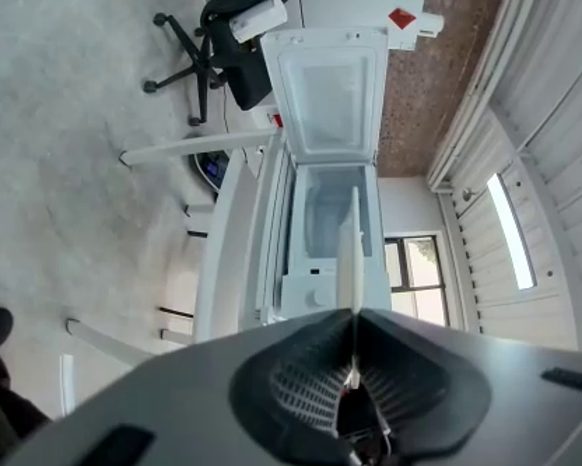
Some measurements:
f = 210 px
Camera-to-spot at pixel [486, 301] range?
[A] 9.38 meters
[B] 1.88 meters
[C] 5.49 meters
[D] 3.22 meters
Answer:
[B] 1.88 meters
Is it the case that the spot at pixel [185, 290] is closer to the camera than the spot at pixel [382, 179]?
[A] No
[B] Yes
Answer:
[B] Yes
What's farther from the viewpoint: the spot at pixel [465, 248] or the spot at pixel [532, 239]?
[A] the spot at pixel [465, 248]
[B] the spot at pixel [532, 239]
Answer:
[A] the spot at pixel [465, 248]
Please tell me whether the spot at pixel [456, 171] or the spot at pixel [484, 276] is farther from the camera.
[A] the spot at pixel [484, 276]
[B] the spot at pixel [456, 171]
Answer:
[B] the spot at pixel [456, 171]
